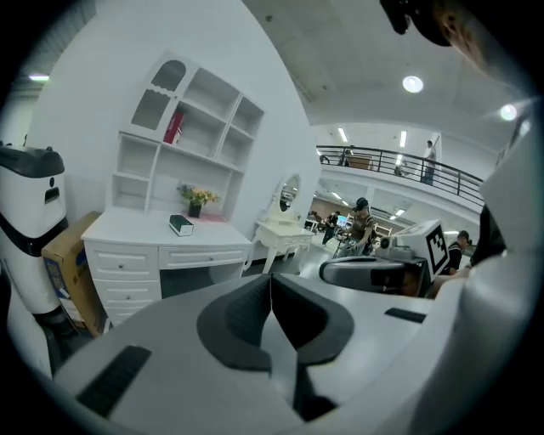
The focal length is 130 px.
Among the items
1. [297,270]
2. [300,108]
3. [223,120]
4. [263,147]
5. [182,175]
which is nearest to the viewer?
[223,120]

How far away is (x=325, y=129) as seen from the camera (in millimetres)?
4564

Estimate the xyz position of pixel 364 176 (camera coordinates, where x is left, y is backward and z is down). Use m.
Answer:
(-3.012, -3.485, -1.236)

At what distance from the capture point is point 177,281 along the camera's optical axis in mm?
1069

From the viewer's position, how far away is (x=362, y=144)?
3955mm

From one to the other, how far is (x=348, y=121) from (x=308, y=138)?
344.4 centimetres

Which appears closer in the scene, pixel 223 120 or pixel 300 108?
pixel 223 120

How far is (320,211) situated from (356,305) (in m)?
6.023

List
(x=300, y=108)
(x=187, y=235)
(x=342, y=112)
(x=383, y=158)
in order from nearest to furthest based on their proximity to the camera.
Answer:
(x=187, y=235), (x=300, y=108), (x=383, y=158), (x=342, y=112)

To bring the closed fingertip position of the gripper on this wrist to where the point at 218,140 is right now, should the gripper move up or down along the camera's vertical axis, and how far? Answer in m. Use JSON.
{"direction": "up", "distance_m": 0.648}

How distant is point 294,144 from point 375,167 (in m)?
3.526

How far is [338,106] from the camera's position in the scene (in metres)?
3.535

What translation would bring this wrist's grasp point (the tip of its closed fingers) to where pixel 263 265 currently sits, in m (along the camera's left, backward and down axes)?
(0.112, -1.943, 0.795)

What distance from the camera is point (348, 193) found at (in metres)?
4.531

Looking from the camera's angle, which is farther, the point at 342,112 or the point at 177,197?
the point at 342,112

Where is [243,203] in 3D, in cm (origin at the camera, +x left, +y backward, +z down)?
(31.6, -150.2, -13.5)

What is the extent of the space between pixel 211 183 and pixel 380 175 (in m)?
4.446

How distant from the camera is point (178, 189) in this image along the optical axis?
93.2cm

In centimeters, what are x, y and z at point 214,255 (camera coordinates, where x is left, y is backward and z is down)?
(35.1, -75.5, 25.7)

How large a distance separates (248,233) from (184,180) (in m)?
1.015

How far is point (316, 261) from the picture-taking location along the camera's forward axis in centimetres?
292.2

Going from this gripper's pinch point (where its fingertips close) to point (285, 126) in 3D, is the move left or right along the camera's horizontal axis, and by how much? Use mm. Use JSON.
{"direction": "right", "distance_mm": 199}

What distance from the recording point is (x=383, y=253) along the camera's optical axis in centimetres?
14.6

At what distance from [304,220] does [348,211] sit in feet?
12.497

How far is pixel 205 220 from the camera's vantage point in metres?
1.051

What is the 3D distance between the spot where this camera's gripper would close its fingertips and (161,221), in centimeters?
98.7

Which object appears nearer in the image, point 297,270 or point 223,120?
point 223,120
